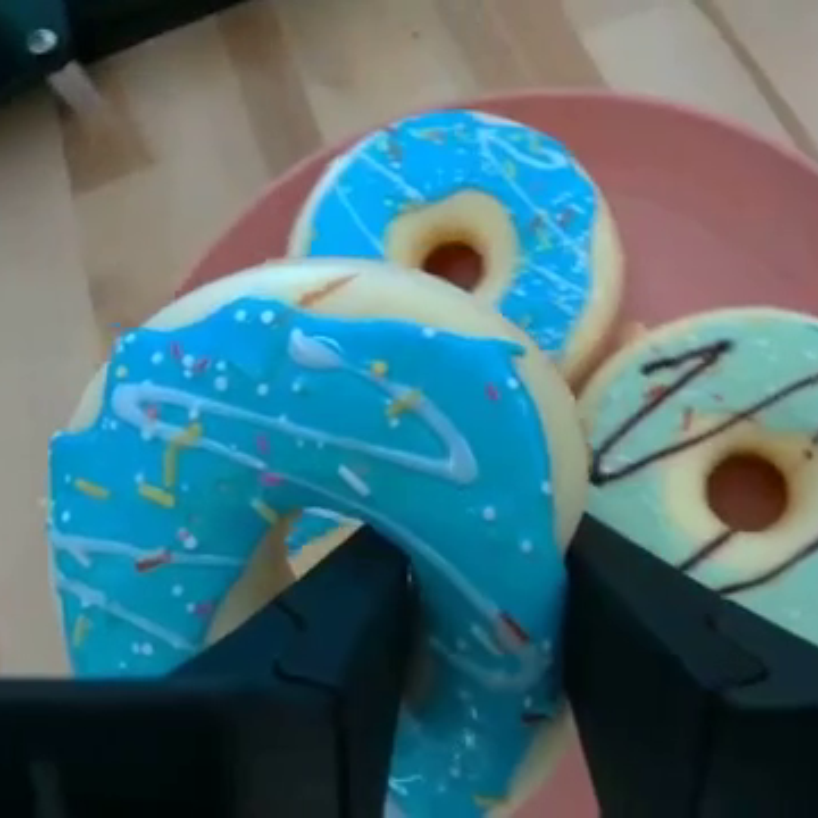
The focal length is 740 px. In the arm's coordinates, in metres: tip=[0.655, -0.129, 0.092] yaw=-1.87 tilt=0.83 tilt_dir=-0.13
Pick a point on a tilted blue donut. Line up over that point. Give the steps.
Tilted blue donut: pixel (344, 491)
Going straight down, the gripper lands at: (484, 544)
Offset right in the picture ≈ -0.013 m
Offset up in the picture ≈ -0.001 m
Picture right, in the arm's axes = (cos(yaw), sin(yaw)) = (cos(-1.87), sin(-1.87)) = (-0.295, -0.956)
Picture up, in the arm's axes = (-sin(yaw), cos(yaw)) = (0.956, -0.295)
Move = offset right × picture right + offset up × picture up = -0.013 × (-0.295, -0.956) + (-0.001) × (0.956, -0.295) = (0.003, 0.013) m
Goal = tip + move = (0.655, -0.129) + (0.003, 0.013) = (0.658, -0.116) m
Distance to move = √(0.003² + 0.013²) = 0.013 m
Lined up before the move (within 0.02 m)? 0.013 < 0.02, so yes
